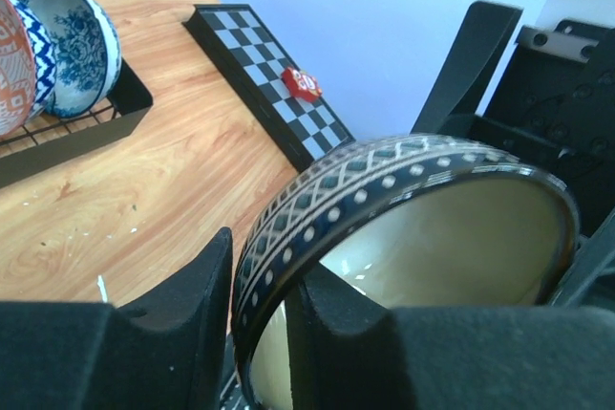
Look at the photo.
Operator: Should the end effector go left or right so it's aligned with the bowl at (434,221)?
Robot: I'm going with right.
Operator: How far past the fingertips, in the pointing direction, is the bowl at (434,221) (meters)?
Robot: Estimated 0.007 meters.
